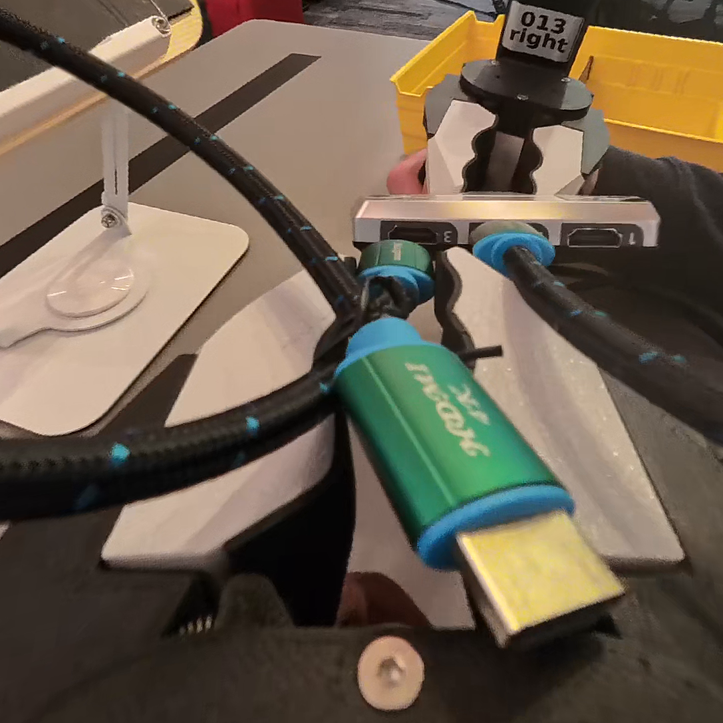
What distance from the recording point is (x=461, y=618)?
0.274 metres

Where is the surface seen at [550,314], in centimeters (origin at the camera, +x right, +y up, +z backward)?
(3.3, 0.9, -9.2)

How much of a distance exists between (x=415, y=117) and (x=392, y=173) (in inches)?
7.98

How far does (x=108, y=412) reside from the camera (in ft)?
1.200

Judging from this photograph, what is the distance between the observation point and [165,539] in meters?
0.069

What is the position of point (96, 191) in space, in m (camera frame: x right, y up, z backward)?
(-0.261, 0.171, -0.533)

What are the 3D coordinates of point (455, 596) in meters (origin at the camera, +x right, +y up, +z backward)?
(0.049, -0.115, -0.281)

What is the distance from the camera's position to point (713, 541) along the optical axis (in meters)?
0.064

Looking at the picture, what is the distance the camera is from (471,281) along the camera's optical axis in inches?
4.31

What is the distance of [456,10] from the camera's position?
2917mm

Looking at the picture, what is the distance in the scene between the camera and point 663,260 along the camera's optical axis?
36.2 cm

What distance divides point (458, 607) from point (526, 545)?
245 millimetres

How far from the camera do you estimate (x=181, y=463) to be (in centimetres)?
6.4

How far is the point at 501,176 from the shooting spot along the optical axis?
277 mm
